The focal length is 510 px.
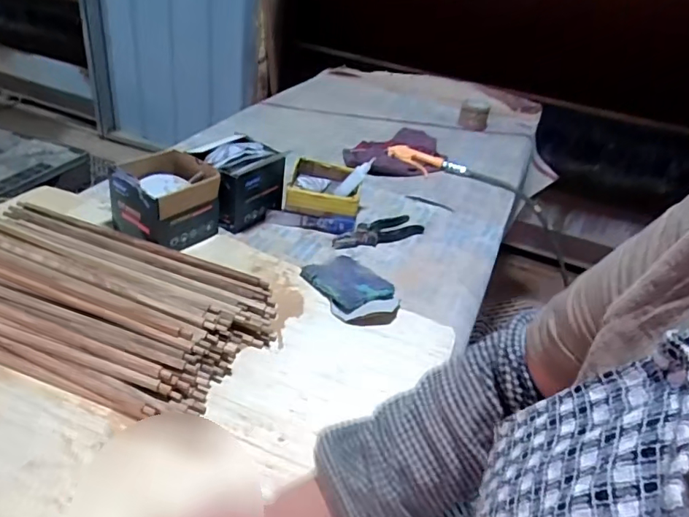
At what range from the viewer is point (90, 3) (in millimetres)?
2394

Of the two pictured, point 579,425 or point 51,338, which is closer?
point 579,425

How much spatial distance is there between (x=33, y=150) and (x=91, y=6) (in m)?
0.834

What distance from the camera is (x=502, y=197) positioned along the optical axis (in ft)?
3.726

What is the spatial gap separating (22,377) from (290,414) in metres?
0.317

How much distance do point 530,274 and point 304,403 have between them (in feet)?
5.365

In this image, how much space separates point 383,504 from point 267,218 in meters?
0.647

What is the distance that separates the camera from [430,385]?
365mm

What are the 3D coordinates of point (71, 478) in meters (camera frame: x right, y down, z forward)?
(-0.274, 0.221, 0.494)

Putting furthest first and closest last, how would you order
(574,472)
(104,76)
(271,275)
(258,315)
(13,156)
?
(104,76)
(13,156)
(271,275)
(258,315)
(574,472)

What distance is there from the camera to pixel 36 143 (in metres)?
2.172

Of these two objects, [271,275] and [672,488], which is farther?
[271,275]

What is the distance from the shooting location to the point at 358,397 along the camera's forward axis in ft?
2.063

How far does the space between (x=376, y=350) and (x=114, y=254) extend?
39.9cm

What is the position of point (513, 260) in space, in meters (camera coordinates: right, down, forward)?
(0.679, 0.008, 2.116)

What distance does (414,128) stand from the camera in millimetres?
1384

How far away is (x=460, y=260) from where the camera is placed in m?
0.908

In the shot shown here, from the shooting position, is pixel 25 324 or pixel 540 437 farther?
pixel 25 324

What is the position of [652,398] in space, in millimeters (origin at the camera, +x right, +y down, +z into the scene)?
(115, 53, 200)

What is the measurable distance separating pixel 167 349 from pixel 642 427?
509mm

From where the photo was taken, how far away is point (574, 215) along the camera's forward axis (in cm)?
193.4

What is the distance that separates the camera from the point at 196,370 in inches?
23.17

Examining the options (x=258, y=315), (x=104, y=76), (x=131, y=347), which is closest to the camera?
(x=131, y=347)
